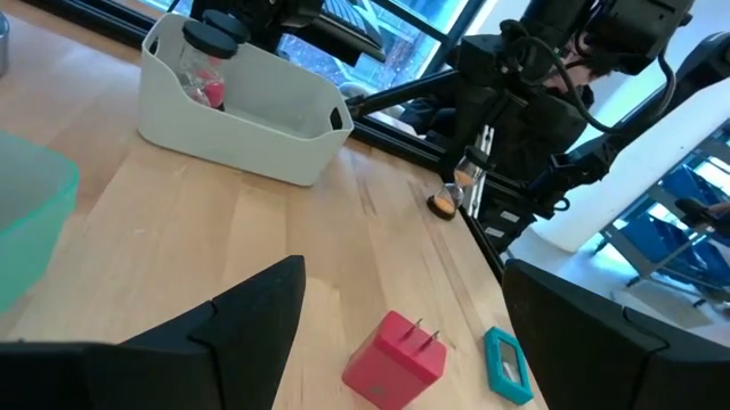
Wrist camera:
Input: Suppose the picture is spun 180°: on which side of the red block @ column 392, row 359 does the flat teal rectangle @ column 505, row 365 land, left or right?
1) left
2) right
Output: 1) left
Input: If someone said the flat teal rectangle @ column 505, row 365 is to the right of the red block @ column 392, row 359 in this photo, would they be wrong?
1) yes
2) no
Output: 2) no
